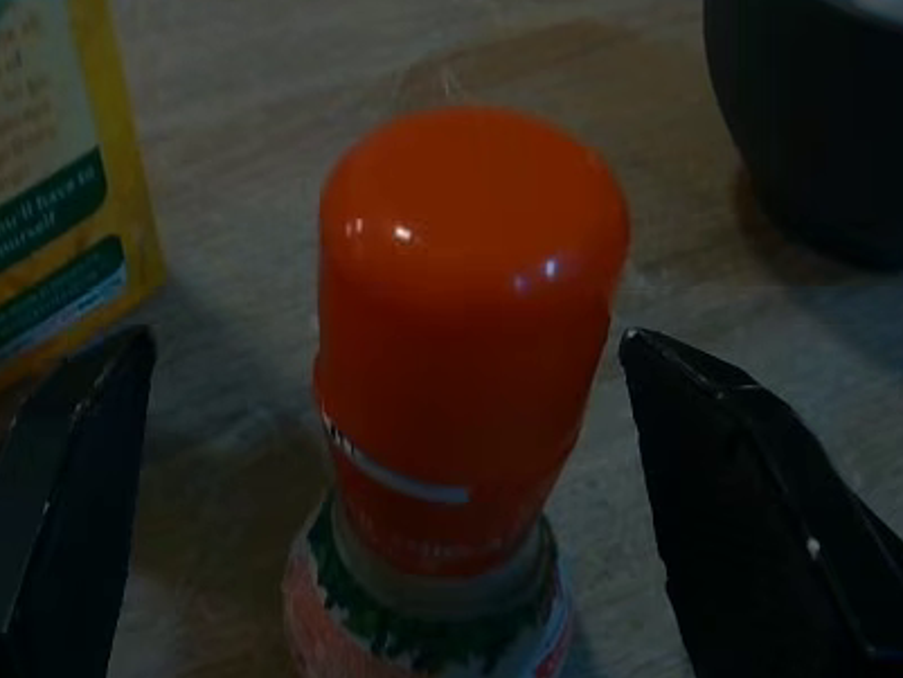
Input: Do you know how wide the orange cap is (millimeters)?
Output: 25 millimeters
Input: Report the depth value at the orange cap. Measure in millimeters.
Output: 75 millimeters
